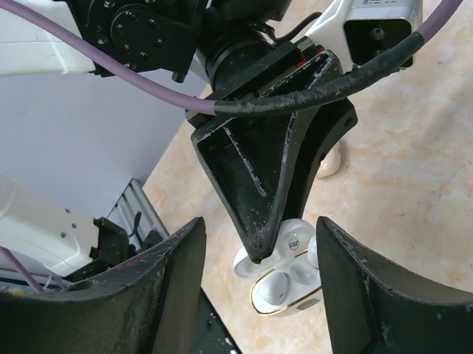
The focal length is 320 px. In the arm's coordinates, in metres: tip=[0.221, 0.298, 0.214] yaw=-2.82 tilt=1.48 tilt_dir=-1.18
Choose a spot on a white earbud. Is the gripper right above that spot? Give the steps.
White earbud: at (273, 289)
Spot straight below the gripper: (304, 245)
Gap right in the image ≈ -0.022 m
Gap up in the image ≈ -0.020 m
Image right, in the arm's axes = (cos(yaw), sin(yaw)) = (cos(-2.82), sin(-2.82)) = (-0.949, -0.316)
Image up, in the arm's axes = (-sin(yaw), cos(yaw)) = (0.316, -0.949)
Move = gap right × image right + gap up × image up = -0.022 × (-0.949, -0.316) + (-0.020) × (0.316, -0.949) = (0.015, 0.026) m
Goal = tip + move = (0.221, 0.298) + (0.015, 0.026) = (0.236, 0.324) m
Distance to move = √(0.015² + 0.026²) = 0.030 m
Lined up (within 0.02 m)? 0.030 ≥ 0.02, so no
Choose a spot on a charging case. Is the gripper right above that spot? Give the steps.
Charging case: at (288, 262)
Spot straight below the gripper: (304, 245)
Gap right in the image ≈ -0.013 m
Gap up in the image ≈ -0.006 m
Image right, in the arm's axes = (cos(yaw), sin(yaw)) = (cos(-2.82), sin(-2.82)) = (-0.949, -0.316)
Image up, in the arm's axes = (-sin(yaw), cos(yaw)) = (0.316, -0.949)
Move = gap right × image right + gap up × image up = -0.013 × (-0.949, -0.316) + (-0.006) × (0.316, -0.949) = (0.010, 0.010) m
Goal = tip + move = (0.221, 0.298) + (0.010, 0.010) = (0.231, 0.308) m
Distance to move = √(0.010² + 0.010²) = 0.014 m
Lined up (within 0.02 m)? 0.014 < 0.02, so yes
